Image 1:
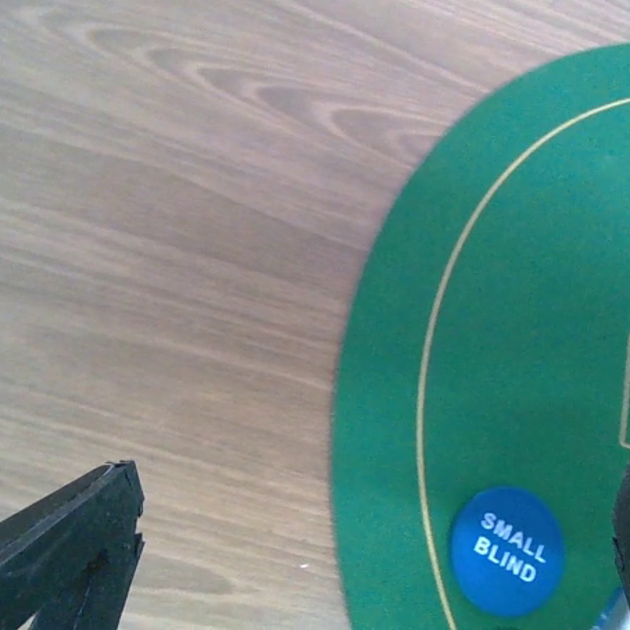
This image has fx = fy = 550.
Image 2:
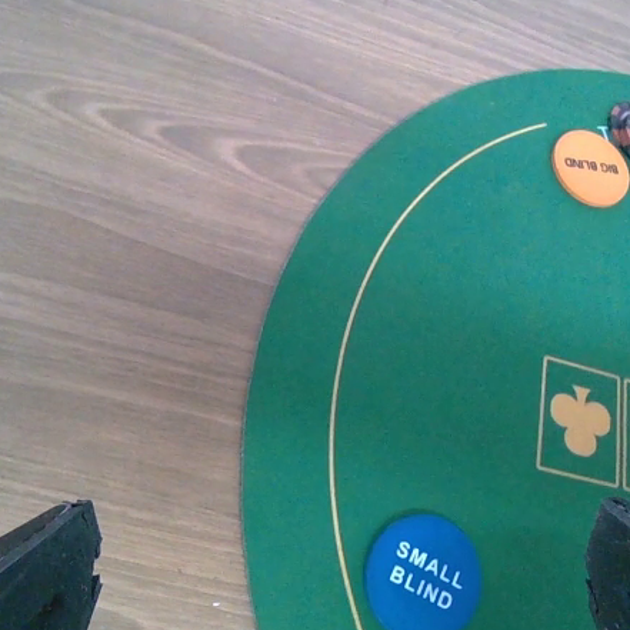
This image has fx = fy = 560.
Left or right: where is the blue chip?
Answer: right
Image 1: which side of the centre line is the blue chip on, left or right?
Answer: right
